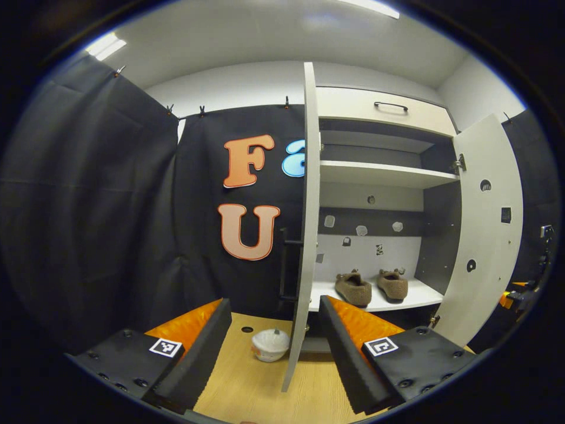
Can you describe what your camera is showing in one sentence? A white cabinet stands with its doors open and a pair of brown shoes on a shelf, beside a white lidded container and black curtains decorated with large colorful letters.
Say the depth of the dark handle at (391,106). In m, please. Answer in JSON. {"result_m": 0.459}
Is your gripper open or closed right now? It is open.
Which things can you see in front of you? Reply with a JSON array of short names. ["white cabinet with open doors", "pair of brown shoes", "white lidded container", "black curtains", "letter decorations", "gripper fingers", "wood-look surface", "ceiling lights"]
